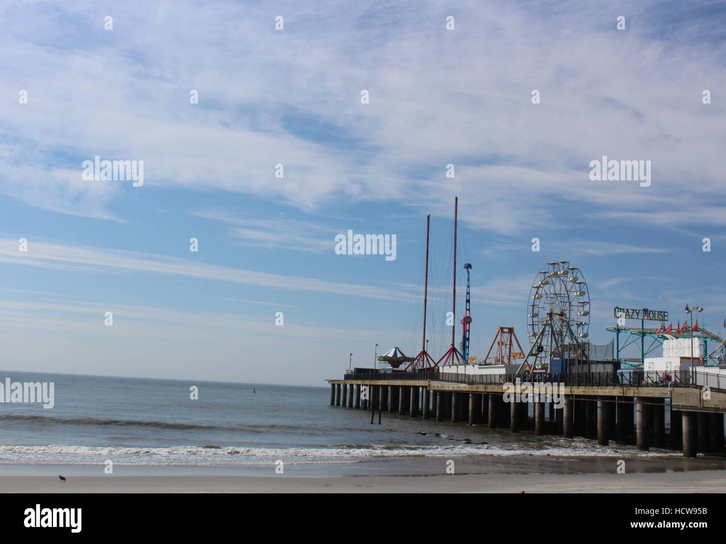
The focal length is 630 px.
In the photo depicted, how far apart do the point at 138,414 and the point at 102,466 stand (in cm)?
3965

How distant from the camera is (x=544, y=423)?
4045 cm

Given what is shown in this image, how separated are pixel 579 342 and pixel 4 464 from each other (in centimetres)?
4205

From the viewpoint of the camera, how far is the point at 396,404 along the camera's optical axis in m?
66.6

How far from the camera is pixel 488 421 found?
47.9 meters

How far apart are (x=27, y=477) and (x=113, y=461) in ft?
17.5

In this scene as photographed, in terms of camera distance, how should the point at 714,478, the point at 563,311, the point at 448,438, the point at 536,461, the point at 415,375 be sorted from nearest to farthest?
1. the point at 714,478
2. the point at 536,461
3. the point at 448,438
4. the point at 563,311
5. the point at 415,375

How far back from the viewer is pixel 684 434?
27.9 m

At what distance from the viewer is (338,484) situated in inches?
737

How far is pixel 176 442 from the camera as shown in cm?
3510

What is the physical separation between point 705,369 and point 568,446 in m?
10.8

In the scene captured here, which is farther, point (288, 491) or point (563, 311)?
point (563, 311)

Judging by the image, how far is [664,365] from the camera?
47033mm

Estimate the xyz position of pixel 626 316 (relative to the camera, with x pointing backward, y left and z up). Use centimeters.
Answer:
(-7213, -2994, -509)

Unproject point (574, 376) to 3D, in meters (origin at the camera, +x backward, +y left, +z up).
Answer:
(-38.95, -12.98, -6.46)

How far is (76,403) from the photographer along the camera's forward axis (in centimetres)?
7332

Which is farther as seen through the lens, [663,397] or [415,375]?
[415,375]

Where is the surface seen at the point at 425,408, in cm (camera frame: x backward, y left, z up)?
(-5735, -561, -1238)

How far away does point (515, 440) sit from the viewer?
37588 mm

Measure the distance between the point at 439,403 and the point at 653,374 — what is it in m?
17.9
